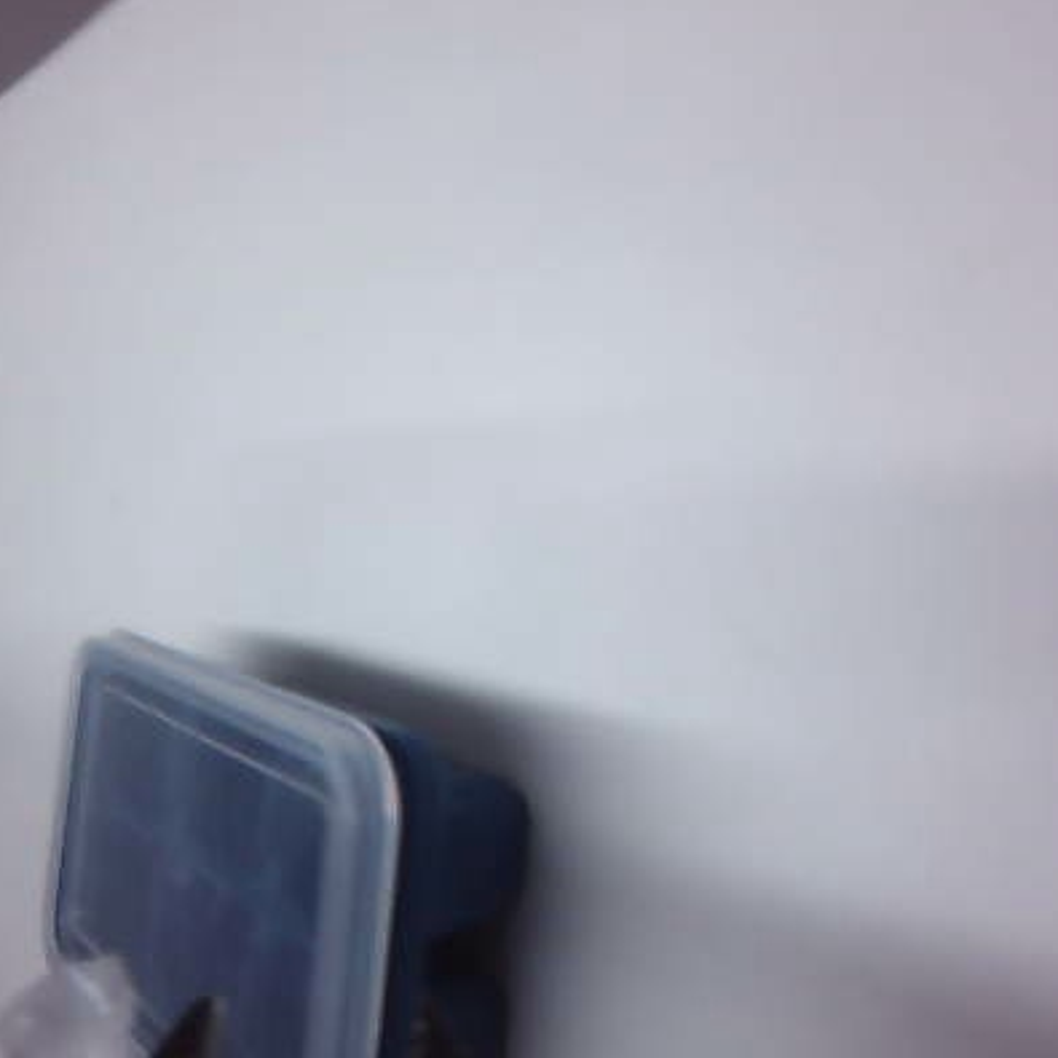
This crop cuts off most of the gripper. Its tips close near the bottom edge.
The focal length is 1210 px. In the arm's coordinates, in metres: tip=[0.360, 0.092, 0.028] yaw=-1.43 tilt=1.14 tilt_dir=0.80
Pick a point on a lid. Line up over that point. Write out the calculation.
Lid: pixel (210, 898)
Where the gripper would land: (901, 978)
Gap right in the picture ≈ -0.106 m
Gap up in the picture ≈ 0.004 m
Picture right, in the arm's axes = (cos(yaw), sin(yaw)) = (cos(-1.43), sin(-1.43)) = (0.140, -0.990)
Picture up, in the arm's axes = (-sin(yaw), cos(yaw)) = (0.990, 0.140)
Move = gap right * picture right + gap up * picture up = -0.106 * (0.140, -0.990) + 0.004 * (0.990, 0.140) = (-0.011, 0.105) m
New position = tip + move = (0.360, 0.092) + (-0.011, 0.105) = (0.349, 0.197) m
Length of the move = sqrt((-0.011)^2 + 0.105^2) = 0.106 m
Lined up already (within 0.02 m)? 0.106 >= 0.02, so no
